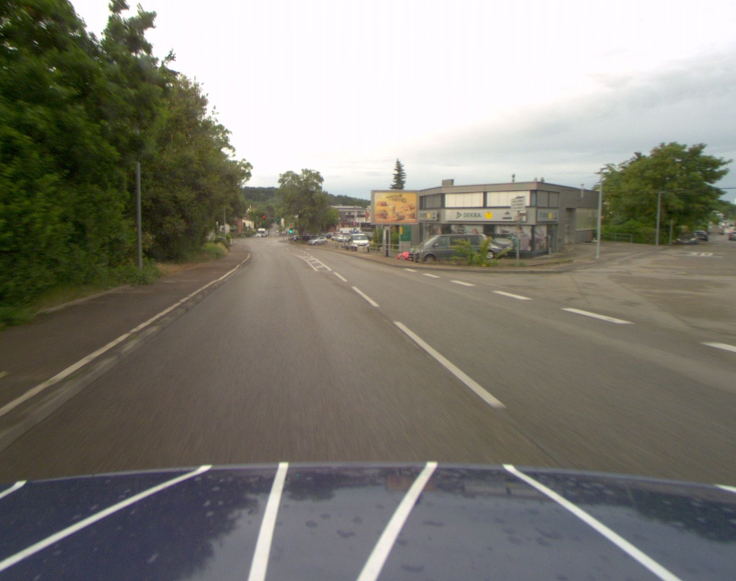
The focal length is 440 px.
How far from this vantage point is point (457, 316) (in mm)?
9169

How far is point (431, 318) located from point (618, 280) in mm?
11381

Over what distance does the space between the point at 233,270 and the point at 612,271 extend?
1744cm

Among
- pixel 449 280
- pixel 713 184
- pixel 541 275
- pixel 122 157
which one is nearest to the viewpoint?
pixel 122 157

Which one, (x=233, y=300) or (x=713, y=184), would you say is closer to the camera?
(x=233, y=300)

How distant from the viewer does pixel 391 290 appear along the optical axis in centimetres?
1324

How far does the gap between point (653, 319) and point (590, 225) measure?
48938mm

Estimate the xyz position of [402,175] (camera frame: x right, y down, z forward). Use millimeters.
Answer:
(4111, -15045, 58032)

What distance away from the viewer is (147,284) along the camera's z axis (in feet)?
42.4

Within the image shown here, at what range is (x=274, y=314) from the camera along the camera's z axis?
9.54 meters

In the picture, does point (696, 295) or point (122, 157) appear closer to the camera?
point (122, 157)

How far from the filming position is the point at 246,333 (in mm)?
7634

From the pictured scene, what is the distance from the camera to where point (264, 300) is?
1157cm

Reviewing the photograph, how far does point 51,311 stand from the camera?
292 inches

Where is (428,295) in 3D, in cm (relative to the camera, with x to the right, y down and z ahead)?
(145, 9, 1208)

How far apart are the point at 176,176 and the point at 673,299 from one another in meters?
18.8

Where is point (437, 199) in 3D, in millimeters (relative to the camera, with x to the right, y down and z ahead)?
(6404, -9152, 44977)

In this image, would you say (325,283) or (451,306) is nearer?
(451,306)

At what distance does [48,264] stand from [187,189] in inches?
508

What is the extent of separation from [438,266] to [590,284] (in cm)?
617

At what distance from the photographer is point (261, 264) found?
27202 millimetres

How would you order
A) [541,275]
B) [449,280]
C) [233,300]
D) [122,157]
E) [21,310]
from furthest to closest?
[541,275] > [449,280] > [233,300] > [122,157] > [21,310]

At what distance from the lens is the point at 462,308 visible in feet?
33.4
